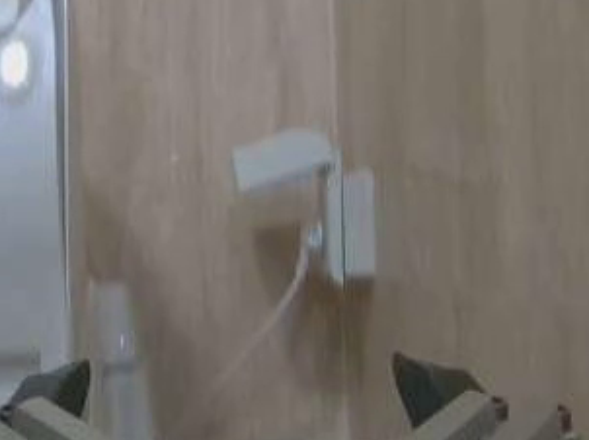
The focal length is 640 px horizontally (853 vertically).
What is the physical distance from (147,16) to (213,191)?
200 millimetres

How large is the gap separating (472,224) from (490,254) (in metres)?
0.026

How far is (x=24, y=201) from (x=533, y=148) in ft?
1.091

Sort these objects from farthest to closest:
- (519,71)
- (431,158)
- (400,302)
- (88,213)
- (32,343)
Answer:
(88,213) > (400,302) > (431,158) > (32,343) > (519,71)

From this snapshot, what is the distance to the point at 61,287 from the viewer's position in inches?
17.24

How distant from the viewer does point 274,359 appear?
0.790 meters

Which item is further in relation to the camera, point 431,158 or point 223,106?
point 223,106

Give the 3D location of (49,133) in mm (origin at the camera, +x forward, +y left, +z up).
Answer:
(447, 180, 48)

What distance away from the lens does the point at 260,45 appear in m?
0.844

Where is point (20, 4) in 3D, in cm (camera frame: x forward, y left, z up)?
(47.2, 21.6, 12.7)

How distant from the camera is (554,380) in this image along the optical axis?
343 millimetres

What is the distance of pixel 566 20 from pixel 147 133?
58.6cm

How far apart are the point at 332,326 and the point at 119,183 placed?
30.4 centimetres

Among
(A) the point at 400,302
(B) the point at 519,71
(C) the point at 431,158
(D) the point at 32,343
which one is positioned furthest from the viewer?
(A) the point at 400,302

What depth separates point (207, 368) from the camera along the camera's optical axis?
78.0cm

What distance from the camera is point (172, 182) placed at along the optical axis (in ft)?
2.670

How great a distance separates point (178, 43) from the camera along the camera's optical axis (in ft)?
2.723

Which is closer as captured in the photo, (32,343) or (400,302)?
(32,343)

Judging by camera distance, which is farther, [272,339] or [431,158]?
[272,339]

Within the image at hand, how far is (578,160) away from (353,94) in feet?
1.427

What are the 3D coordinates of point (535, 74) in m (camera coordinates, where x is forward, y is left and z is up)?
(0.360, -0.131, 0.060)

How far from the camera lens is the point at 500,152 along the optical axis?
40.0 cm

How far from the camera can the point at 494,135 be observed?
0.409m
